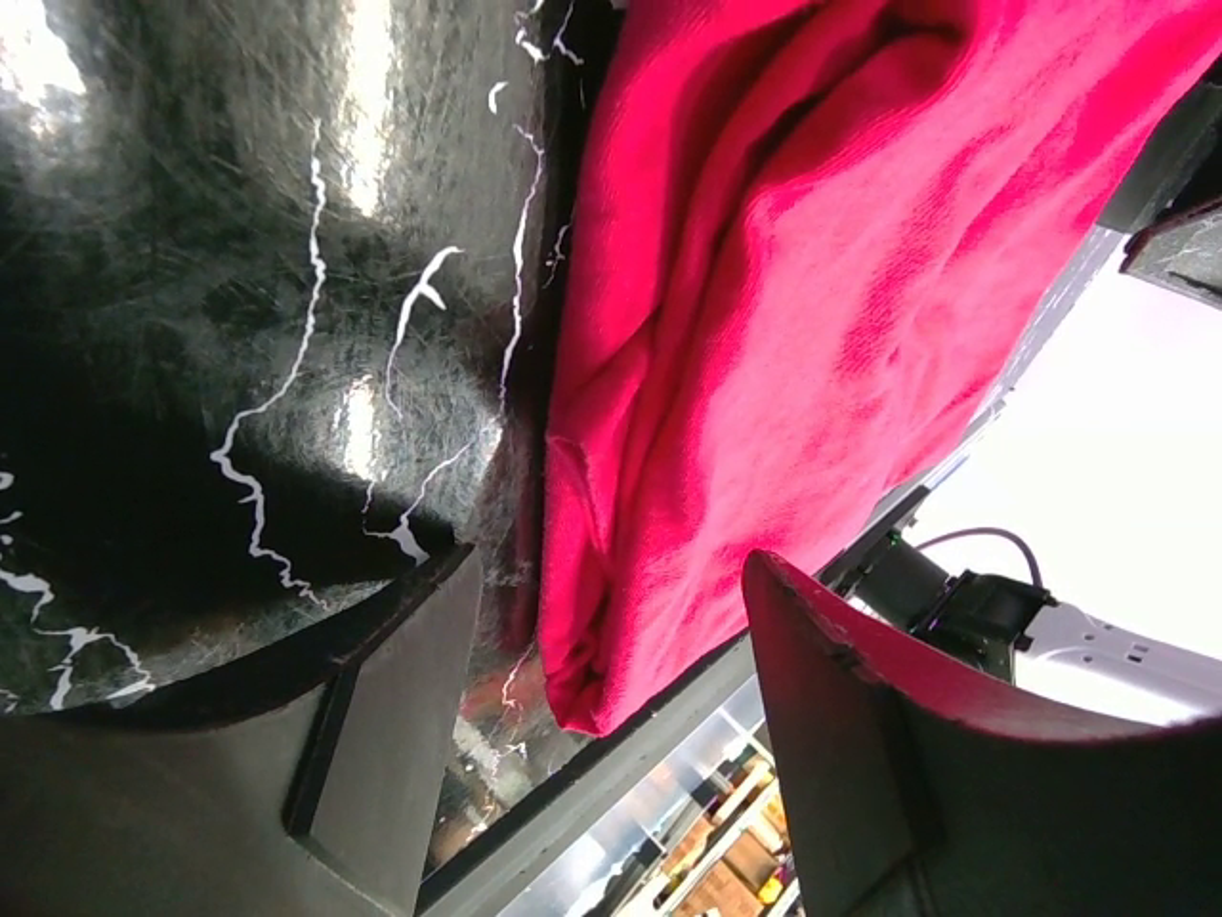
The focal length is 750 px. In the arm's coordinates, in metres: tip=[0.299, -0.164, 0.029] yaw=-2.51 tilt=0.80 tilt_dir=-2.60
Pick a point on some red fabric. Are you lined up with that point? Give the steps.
Red fabric: pixel (837, 195)
Going straight down, the gripper lands at: (555, 518)
Gap right in the image: about 0.040 m
Gap up in the image: about 0.068 m
Image right, in the arm's axes = (cos(yaw), sin(yaw)) = (cos(-2.51), sin(-2.51)) = (-0.807, -0.590)
Image up, in the arm's axes = (-sin(yaw), cos(yaw)) = (0.590, -0.807)
Move = gap right * image right + gap up * image up = 0.040 * (-0.807, -0.590) + 0.068 * (0.590, -0.807) = (0.008, -0.078) m
New position = tip + move = (0.299, -0.164) + (0.008, -0.078) = (0.307, -0.242) m
Length of the move = sqrt(0.008^2 + (-0.078)^2) = 0.078 m
Lined up (within 0.02 m)? 0.078 >= 0.02, so no
